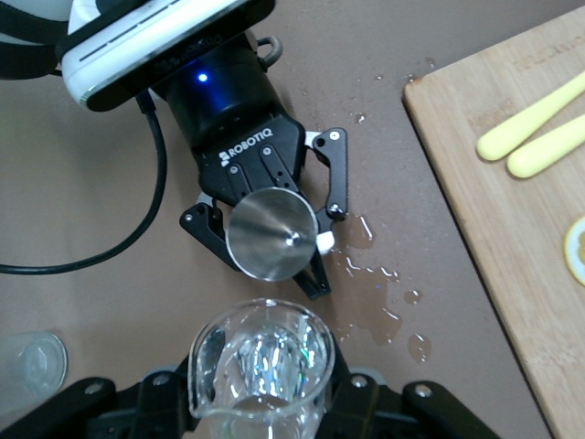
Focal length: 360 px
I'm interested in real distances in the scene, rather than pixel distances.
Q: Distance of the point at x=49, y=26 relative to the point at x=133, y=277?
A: My estimate is 9.1 in.
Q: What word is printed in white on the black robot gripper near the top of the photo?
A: Robotiq
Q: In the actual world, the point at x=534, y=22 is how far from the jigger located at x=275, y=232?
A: I'd say 11.4 in.
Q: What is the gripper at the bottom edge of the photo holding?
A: It is holding a clear glass beaker.
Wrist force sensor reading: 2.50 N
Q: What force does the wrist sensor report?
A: 2.50 N
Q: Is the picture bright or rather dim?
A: Rather dim
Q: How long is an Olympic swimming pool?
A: An Olympic swimming pool is 50 metres long.
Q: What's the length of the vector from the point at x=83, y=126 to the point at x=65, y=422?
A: approx 15.9 in
